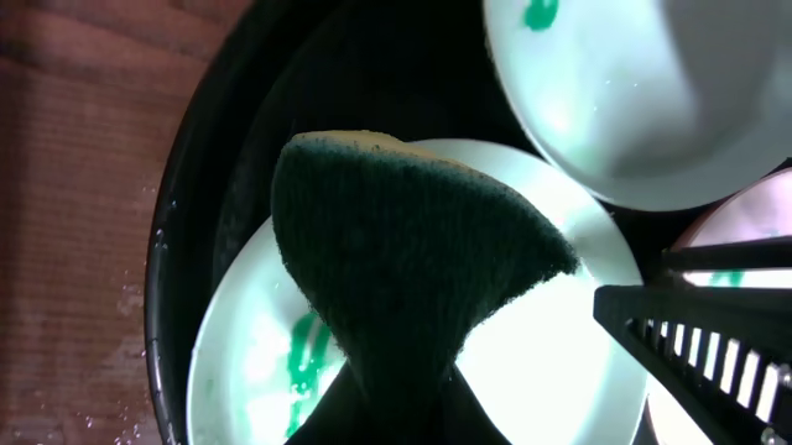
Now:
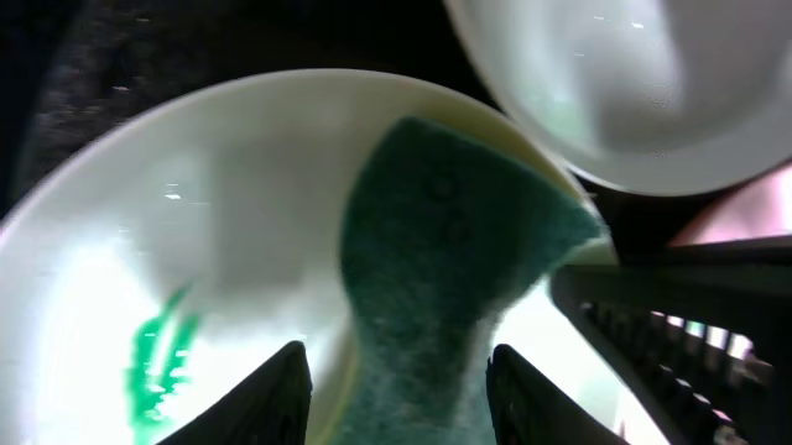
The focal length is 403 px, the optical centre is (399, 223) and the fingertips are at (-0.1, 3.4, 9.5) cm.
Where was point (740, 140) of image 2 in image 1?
[732, 162]
